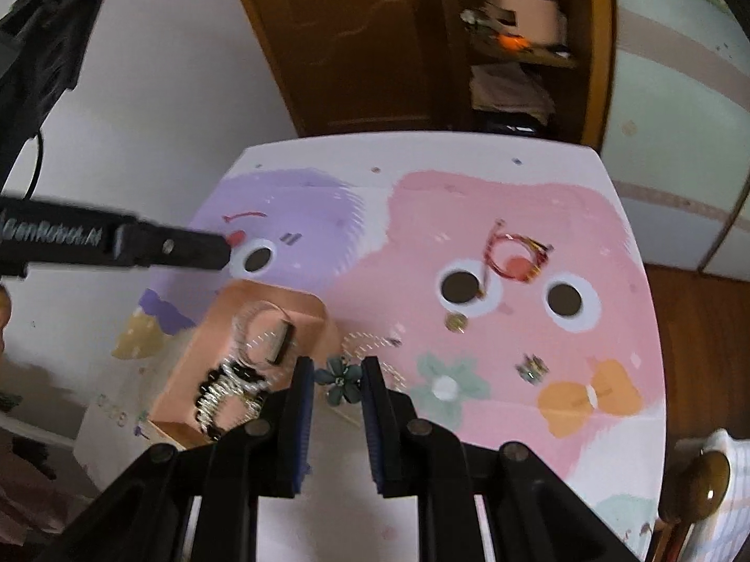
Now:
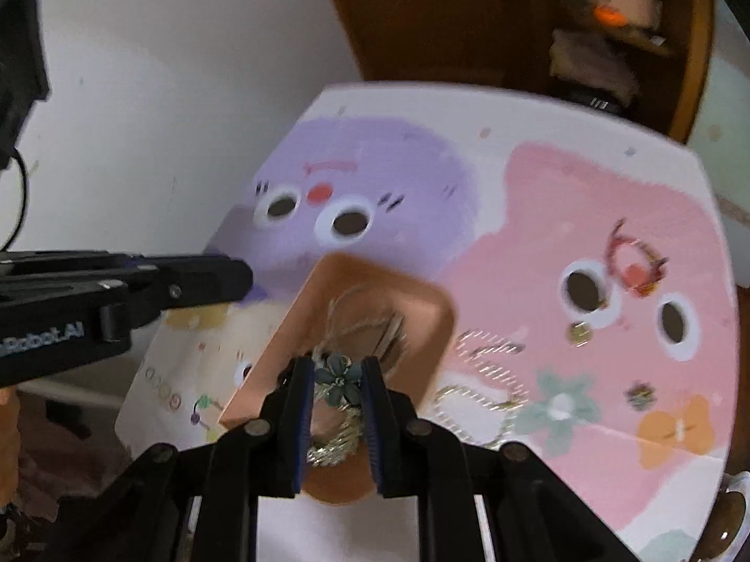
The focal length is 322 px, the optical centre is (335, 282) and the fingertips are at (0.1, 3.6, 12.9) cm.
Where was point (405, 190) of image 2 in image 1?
[303, 227]
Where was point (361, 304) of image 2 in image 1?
[262, 321]
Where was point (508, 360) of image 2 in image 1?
[386, 353]
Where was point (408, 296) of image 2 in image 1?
[299, 310]
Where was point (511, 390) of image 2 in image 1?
[391, 378]
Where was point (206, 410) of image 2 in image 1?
[145, 423]
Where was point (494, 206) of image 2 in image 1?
[378, 228]
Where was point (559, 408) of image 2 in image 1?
[443, 389]
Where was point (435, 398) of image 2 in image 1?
[323, 391]
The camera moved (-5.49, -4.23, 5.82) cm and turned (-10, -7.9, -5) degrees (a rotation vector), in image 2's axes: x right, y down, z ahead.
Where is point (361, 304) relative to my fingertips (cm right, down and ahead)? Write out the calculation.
In image 1: (262, 321)
Lens distortion: small
Corrected for the turn = (262, 321) rotated by (10, 7.9, 5) degrees = (307, 260)
Disparity in x = 307 − 361 = -54 px
Pixels from centre = 307 − 335 = -28 px
Depth = (focal length × move right − pixels from centre × move ahead) / disparity = (322 × (-5.49) − (-28) × 5.82) / (-54) = (-1767.78 − (-162.96)) / (-54) = -1604.82 / (-54) = 29.7 cm
Right of the camera = (x − centre x) × depth / focal length = (361 − 335) × 29.7 / 322 = 2.4 cm
Down from the camera = (y − centre y) × depth / focal length = (304 − 282) × 29.7 / 322 = 2.0 cm
Offset = (right, down, depth) − fingertips = (2.4, 2.0, 29.7) − (0.1, 3.6, 12.9) = (2.3, -1.6, 16.8) cm
Between the fingers? no
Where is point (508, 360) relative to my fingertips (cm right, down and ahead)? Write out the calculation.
In image 1: (386, 353)
Lens distortion: too large to triangulate
Depth ≈ 22.5 cm
Right of the camera ≈ 13.8 cm
Down from the camera ≈ 6.2 cm
Offset = (right, down, depth) − fingertips = (13.8, 6.2, 22.5) − (0.1, 3.6, 12.9) = (13.7, 2.6, 9.6) cm
Between the fingers? no
